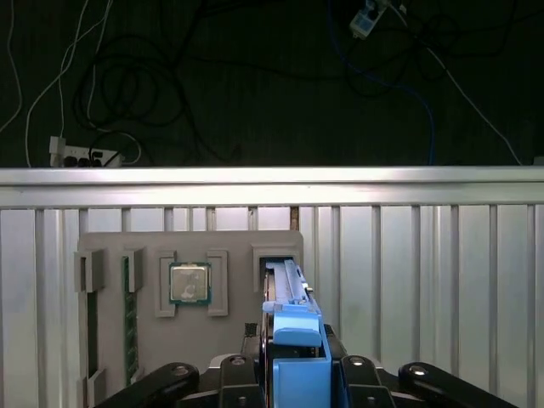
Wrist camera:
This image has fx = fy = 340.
Between the square processor chip at <189, 283> and the point at <442, 31>, what's closest to the camera?
the square processor chip at <189, 283>

Where in the image do you see the grey fixture tray, and how far from the camera (in inches)?
<230, 246>, 12 inches

Give the depth of the power strip at <81, 155> relative to the camera. Answer in inches. Round it.
roughly 44 inches

